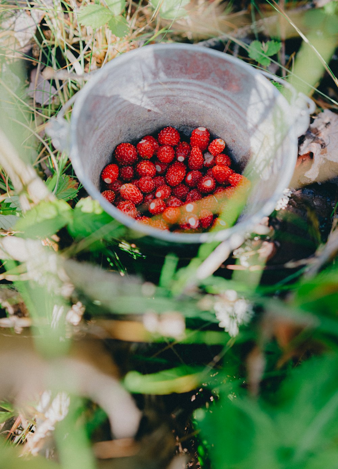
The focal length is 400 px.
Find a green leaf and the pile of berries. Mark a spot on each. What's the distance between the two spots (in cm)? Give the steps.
Green leaf: pixel (44, 219), depth ≈ 23.2 cm
Pile of berries: pixel (172, 180), depth ≈ 26.2 cm
Offset across the image ≈ 7.9 cm
Depth offset = 26.2 - 23.2 = 3.0 cm
Total distance = √(offset across the image² + depth offset²) = √(7.9² + 3.0²) = 8.5 cm
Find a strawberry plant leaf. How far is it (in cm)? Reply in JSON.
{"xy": [94, 16], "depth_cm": 24.2}
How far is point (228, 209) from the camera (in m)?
0.244
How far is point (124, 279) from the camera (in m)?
0.252
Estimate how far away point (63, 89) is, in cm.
27.9
